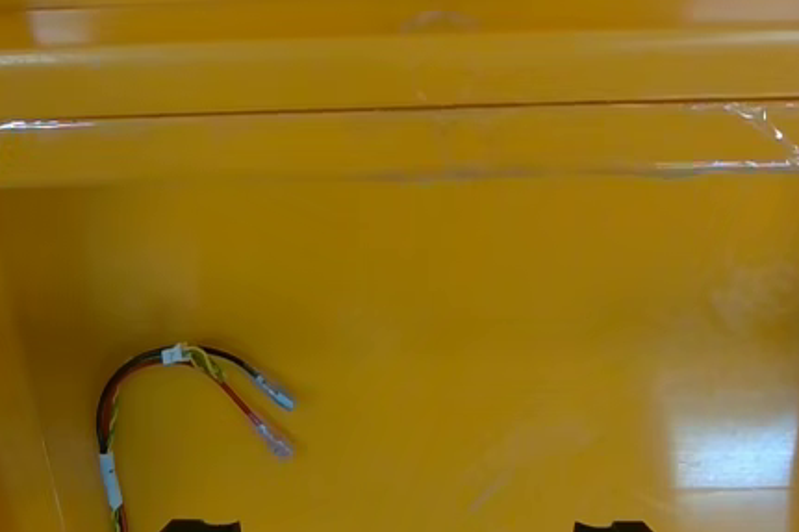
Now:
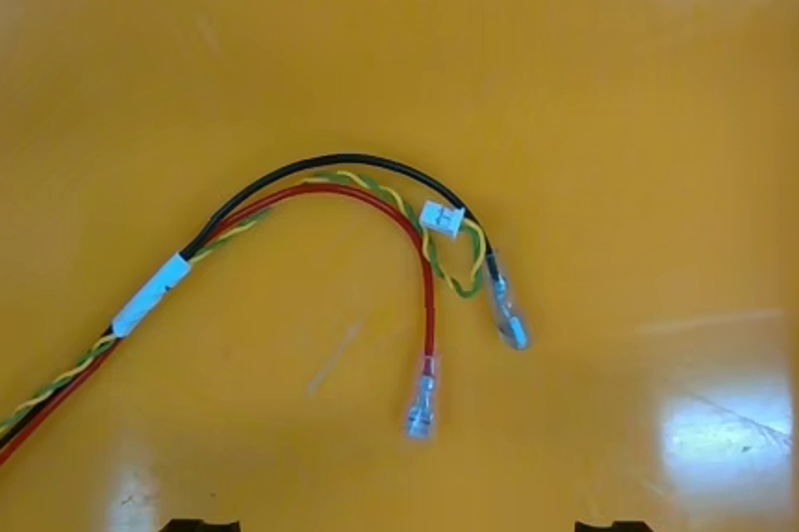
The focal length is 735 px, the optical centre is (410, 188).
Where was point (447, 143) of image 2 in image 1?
[588, 379]
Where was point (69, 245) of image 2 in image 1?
[344, 417]
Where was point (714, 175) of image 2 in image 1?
[754, 409]
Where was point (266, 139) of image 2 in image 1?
[476, 369]
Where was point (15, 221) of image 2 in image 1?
[313, 401]
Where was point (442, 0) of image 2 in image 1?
[597, 302]
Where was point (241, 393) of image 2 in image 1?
[435, 510]
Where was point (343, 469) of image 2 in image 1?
out of view
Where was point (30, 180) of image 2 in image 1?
[327, 380]
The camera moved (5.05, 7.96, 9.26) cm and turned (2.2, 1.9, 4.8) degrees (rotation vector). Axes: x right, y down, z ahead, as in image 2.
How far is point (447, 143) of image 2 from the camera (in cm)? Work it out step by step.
Same point in image 1: (588, 379)
Lens distortion: small
Without the rotation = (588, 379) rotated by (-2.2, -1.9, -4.8) degrees = (581, 393)
Parallax in y = 393 − 143 = 250 px
Pixels from centre = 393 − 188 = 205 px
Depth = (focal length × move down − pixels from centre × move ahead) ÷ parallax = (735 × 7.96 − 205 × 9.26) ÷ 250 = (5850.6 − 1898.3) ÷ 250 = 3952.3 ÷ 250 = 15.8 cm
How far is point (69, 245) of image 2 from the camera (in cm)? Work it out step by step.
Same point in image 1: (344, 417)
Lens distortion: small
Without the rotation = (344, 417) rotated by (-2.2, -1.9, -4.8) degrees = (339, 455)
Parallax in x = 339 − 69 = 270 px
Pixels from centre = 339 − 410 = -71 px
Depth = (focal length × move right − pixels from centre × move ahead) ÷ parallax = (735 × 5.05 − (-71) × 9.26) ÷ 270 = (3711.75 − (-657.46)) ÷ 270 = 4369.21 ÷ 270 = 16.2 cm
